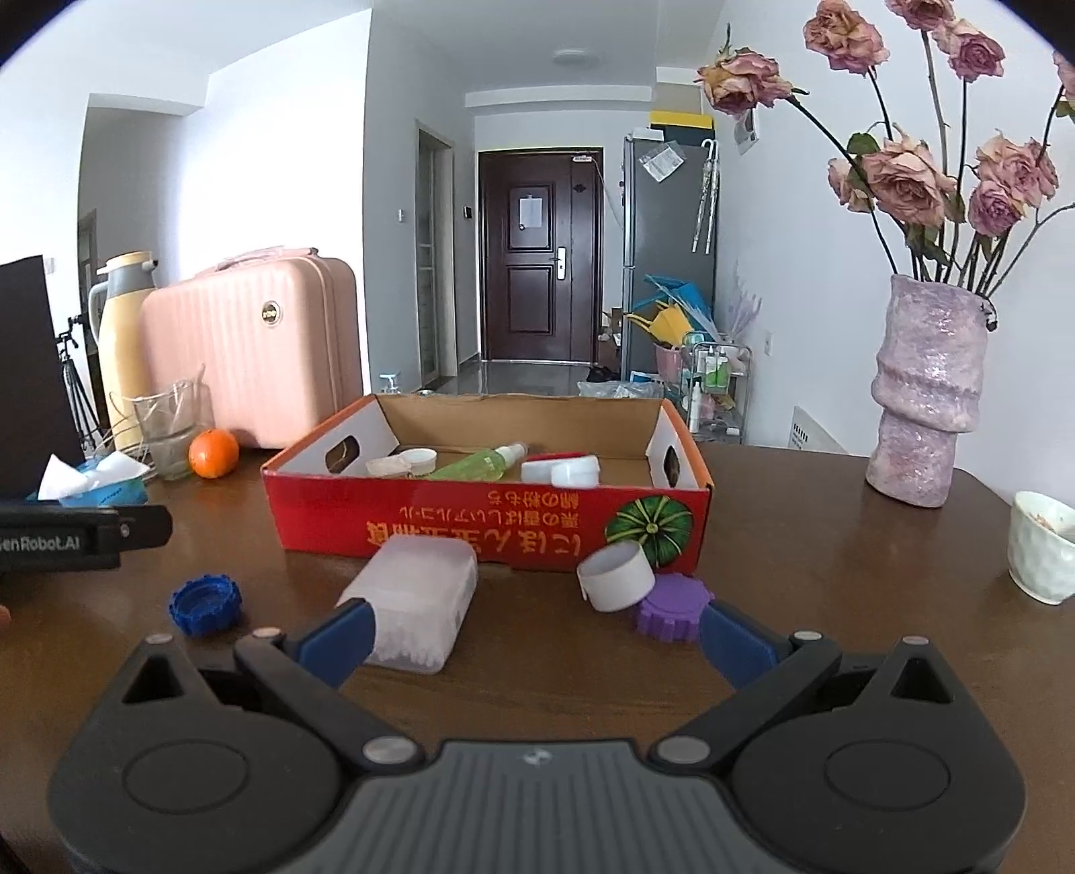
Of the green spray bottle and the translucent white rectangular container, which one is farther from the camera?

green spray bottle

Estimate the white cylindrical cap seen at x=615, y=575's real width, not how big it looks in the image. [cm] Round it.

4

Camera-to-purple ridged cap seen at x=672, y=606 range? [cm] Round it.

29

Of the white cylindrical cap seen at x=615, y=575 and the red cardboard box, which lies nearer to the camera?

white cylindrical cap

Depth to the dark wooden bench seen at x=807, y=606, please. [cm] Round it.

31

